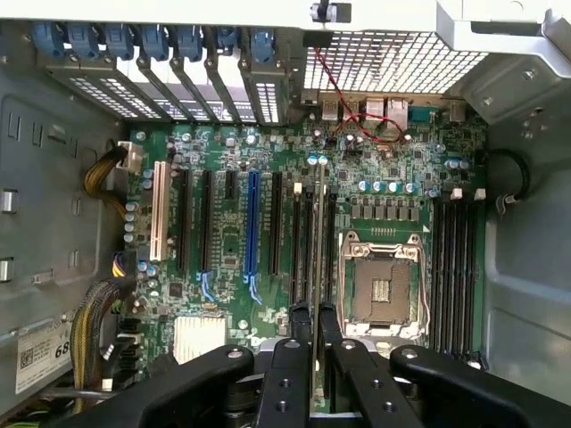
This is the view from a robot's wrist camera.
1. Point to the cpu socket.
<382, 287>
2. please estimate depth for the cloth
can't see any cloth
